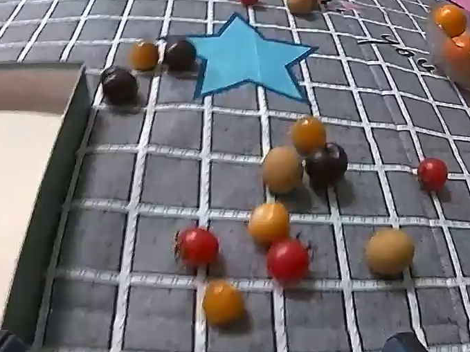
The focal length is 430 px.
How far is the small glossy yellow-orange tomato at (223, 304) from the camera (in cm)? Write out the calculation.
Physical size: about 2.1 cm
Edge pixels: (223, 280), (223, 324)
Size in pixels = 324 - 280 = 44 px
Depth = focal length * physical size / size in pixels = 430 * 2.1 / 44 = 20.5 cm
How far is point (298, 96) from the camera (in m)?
0.307
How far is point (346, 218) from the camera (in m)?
0.244
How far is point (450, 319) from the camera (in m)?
0.206
